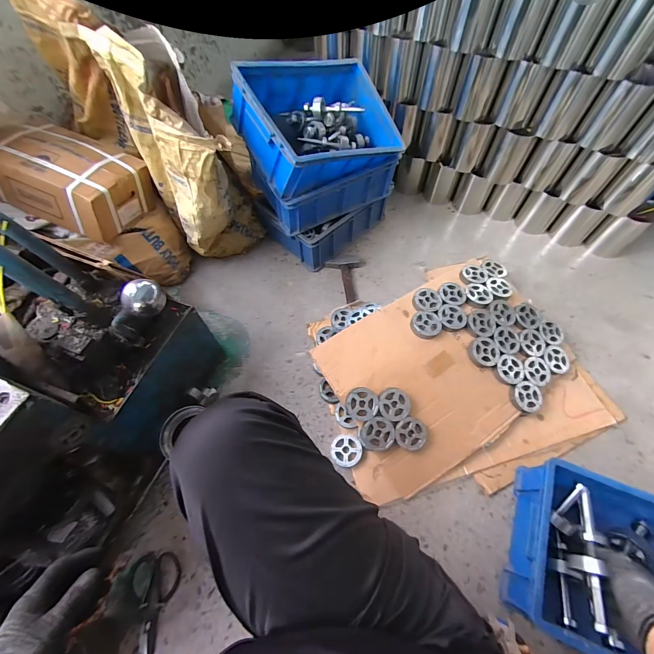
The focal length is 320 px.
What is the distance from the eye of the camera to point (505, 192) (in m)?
1.169

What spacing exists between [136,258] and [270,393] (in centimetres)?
60.2

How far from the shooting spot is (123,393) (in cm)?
64.5

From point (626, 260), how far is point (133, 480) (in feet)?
5.631

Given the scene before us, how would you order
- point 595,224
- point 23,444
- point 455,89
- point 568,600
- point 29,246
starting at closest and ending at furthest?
point 23,444
point 29,246
point 568,600
point 455,89
point 595,224

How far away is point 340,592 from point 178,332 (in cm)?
58.7

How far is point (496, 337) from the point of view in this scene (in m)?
0.867

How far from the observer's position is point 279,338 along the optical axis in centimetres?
100.0

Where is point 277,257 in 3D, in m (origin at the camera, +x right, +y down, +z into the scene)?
(-0.178, -0.251, 1.154)

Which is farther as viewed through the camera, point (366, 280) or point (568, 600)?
point (366, 280)

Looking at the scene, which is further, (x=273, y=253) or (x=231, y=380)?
(x=273, y=253)

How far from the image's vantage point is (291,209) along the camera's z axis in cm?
90.5

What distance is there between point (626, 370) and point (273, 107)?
4.192ft

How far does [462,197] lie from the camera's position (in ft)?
4.036

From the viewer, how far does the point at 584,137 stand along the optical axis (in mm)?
943

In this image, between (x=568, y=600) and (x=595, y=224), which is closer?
(x=568, y=600)

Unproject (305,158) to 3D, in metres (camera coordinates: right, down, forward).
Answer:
(-0.052, -0.398, 0.754)

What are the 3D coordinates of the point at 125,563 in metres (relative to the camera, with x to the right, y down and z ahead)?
(-0.452, 0.530, 0.714)

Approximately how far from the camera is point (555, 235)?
1.184 metres

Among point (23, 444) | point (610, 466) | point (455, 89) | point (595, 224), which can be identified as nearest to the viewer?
point (23, 444)

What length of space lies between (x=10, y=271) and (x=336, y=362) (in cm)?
63.4

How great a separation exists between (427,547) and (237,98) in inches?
46.10

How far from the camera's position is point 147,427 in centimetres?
75.1
